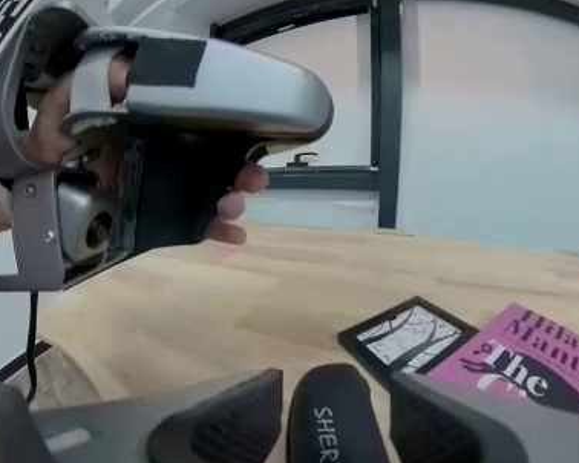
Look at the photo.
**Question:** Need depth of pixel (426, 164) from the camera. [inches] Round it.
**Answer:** I'd say 34 in.

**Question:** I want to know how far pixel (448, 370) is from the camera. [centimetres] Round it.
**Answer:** 16 cm or so.

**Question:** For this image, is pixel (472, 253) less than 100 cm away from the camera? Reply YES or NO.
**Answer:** YES.

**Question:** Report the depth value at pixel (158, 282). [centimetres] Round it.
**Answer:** Estimated at 48 cm.

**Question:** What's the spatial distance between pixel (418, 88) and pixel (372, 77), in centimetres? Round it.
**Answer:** The distance is about 20 cm.

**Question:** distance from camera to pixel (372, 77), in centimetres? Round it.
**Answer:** The depth is 84 cm.

